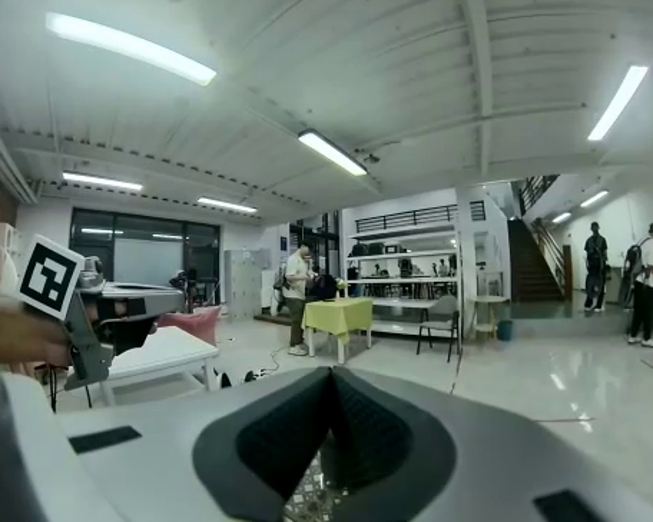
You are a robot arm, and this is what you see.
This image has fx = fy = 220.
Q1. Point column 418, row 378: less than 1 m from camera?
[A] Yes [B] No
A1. B

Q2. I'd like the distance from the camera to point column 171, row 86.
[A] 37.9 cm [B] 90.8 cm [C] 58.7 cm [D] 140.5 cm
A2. D

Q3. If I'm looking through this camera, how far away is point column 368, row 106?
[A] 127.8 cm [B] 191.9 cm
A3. B

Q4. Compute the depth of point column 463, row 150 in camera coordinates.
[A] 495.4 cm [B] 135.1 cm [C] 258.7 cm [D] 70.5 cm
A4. C

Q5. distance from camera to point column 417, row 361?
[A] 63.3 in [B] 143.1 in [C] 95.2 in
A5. C

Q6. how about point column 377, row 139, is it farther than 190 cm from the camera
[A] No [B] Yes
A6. B

